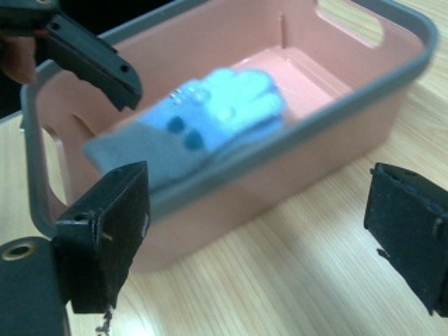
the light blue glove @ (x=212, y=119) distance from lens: 21 cm
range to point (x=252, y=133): 20 cm
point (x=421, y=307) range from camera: 18 cm
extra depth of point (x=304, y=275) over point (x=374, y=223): 11 cm
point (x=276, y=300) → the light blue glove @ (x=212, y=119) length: 13 cm
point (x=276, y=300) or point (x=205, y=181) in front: point (x=205, y=181)
